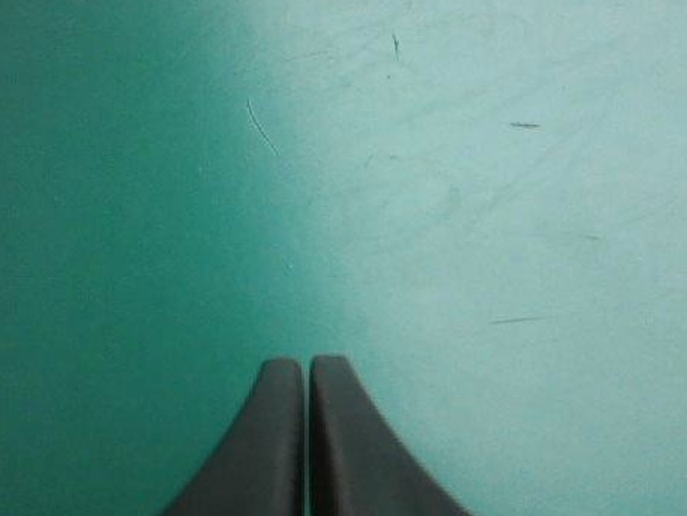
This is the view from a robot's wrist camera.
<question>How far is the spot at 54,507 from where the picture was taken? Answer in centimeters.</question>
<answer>19.9 centimeters</answer>
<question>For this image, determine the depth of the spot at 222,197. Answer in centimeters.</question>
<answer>21.7 centimeters</answer>
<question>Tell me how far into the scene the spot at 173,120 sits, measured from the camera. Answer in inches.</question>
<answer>8.7 inches</answer>
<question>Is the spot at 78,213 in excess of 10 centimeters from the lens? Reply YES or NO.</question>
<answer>YES</answer>
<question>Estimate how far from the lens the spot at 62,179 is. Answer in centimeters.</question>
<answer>21.7 centimeters</answer>
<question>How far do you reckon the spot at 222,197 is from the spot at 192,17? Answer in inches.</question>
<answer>2.4 inches</answer>
